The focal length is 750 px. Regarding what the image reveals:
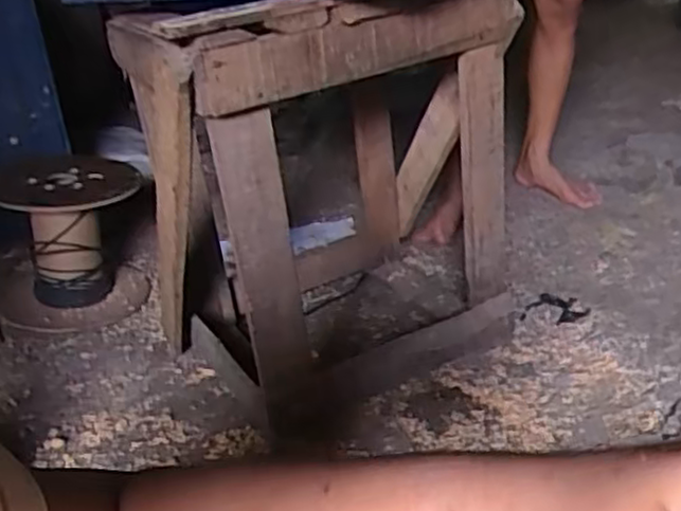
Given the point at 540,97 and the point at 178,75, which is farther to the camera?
the point at 540,97

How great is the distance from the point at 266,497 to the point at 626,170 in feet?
6.071

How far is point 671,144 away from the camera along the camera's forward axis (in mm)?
2066

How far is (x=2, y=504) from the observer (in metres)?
0.290

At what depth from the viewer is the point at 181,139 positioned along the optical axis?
0.942 m

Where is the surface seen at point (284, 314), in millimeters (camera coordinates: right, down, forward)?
(-78, 83, 1056)

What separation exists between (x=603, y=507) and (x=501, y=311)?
40.92 inches

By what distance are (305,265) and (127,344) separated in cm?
38.2

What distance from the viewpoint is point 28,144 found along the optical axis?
1834 millimetres

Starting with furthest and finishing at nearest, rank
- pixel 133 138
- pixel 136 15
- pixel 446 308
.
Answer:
pixel 133 138
pixel 446 308
pixel 136 15

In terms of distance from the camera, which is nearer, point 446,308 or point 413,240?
point 446,308

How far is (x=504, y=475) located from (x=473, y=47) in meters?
0.889

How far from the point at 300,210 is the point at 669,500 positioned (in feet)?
6.737

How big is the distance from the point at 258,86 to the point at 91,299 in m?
0.818

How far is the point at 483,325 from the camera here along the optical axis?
1.258m

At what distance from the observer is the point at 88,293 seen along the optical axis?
1556mm

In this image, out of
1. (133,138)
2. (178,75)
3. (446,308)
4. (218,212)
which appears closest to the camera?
(178,75)

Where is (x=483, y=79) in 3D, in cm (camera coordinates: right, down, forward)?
(21.0, -25.7, 109.5)

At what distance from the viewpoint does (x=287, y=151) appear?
235.7 cm

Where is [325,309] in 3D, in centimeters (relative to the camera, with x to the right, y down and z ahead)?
(-2.9, 10.8, 151.0)

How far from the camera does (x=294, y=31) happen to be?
91.2cm

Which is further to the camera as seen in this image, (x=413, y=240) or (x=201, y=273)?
(x=413, y=240)

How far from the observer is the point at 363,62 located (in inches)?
38.40
